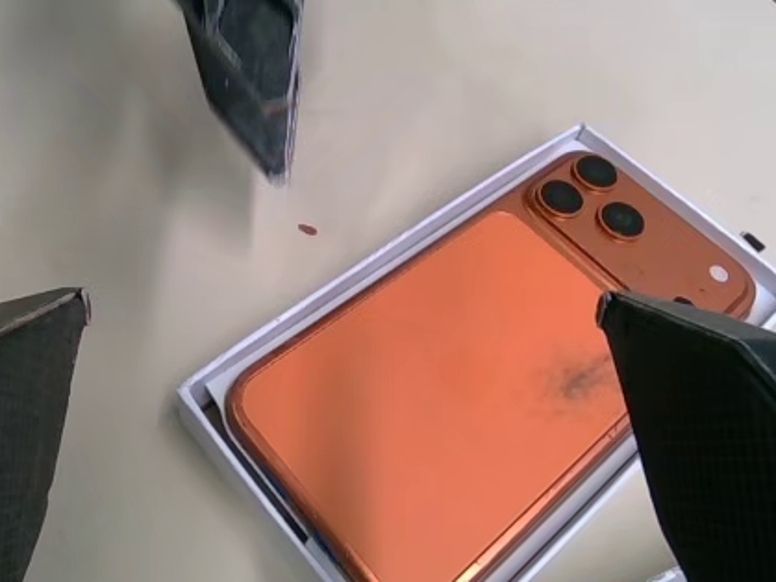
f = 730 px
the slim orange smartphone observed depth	205 mm
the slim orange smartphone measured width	78 mm
